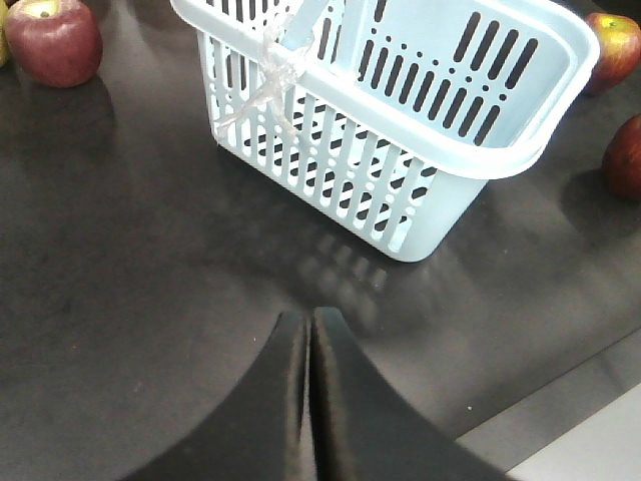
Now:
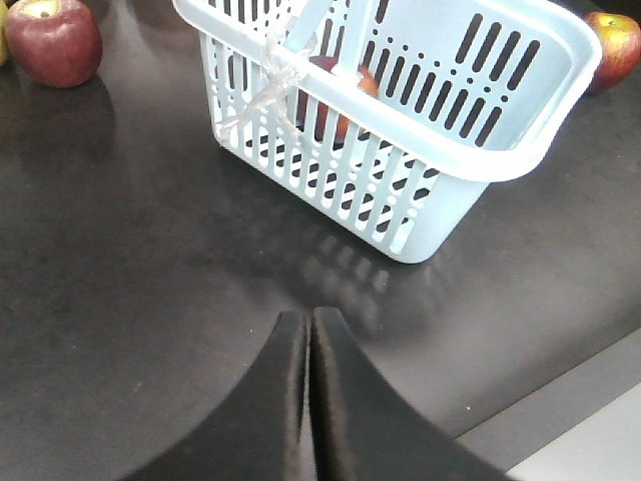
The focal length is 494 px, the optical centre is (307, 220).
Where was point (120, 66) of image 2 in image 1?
[120, 66]
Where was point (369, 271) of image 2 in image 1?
[367, 270]
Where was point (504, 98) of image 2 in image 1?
[502, 97]
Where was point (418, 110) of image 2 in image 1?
[416, 109]
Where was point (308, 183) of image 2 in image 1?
[307, 182]
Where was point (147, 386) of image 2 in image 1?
[147, 385]
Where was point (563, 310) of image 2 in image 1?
[562, 309]
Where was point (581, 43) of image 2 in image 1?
[579, 41]
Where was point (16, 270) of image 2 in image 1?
[16, 270]
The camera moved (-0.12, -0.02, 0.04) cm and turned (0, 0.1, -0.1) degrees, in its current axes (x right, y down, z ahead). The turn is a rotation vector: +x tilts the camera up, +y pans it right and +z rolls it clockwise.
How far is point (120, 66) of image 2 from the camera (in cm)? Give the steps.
Same point in image 1: (120, 66)
Lens distortion: small
Corrected for the turn = (120, 66) rotated by (0, -0.1, 0.1) degrees = (119, 66)
Parallax in x = 119 - 120 = -1 px, too small to triangulate
Depth ≈ 50.4 cm
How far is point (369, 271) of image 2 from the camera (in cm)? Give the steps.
Same point in image 1: (367, 270)
Lens distortion: small
Corrected for the turn = (367, 270) rotated by (0, -0.1, 0.1) degrees = (366, 270)
Parallax in x = 366 - 369 = -3 px, too small to triangulate
Depth ≈ 39.2 cm
